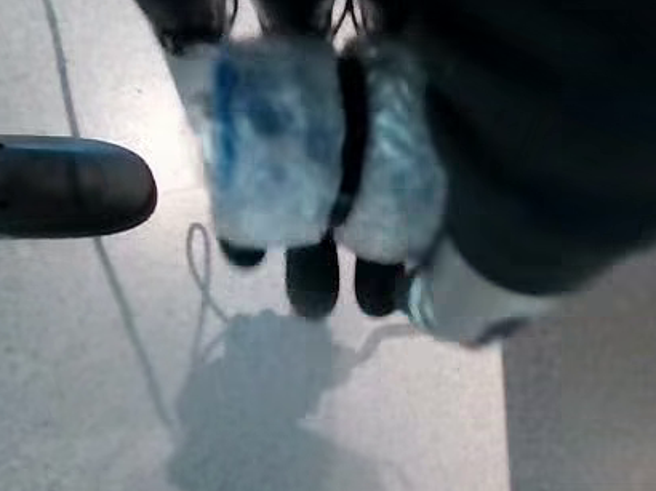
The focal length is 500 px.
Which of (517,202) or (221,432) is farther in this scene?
(221,432)

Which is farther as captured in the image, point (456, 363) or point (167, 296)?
point (456, 363)

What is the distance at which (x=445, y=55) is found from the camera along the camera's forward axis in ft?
0.252

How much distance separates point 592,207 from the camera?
0.082 m

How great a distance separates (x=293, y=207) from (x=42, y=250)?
33.8cm

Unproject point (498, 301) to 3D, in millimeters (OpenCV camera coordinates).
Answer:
(40, 13, 115)

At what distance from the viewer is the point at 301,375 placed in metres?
0.395

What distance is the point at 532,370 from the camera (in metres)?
0.442

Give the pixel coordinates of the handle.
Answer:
(309,147)

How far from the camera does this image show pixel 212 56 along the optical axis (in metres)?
0.092

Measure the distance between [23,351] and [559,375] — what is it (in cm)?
44.1

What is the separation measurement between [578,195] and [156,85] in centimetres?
38.5

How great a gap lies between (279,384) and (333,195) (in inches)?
12.60

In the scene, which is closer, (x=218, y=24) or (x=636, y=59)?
(x=636, y=59)

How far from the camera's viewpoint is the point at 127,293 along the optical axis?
0.378 metres

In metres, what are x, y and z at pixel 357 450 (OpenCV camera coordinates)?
(0.024, 0.170, 0.396)

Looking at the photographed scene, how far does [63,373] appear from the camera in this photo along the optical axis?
360mm

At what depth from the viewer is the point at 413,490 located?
1.318 ft
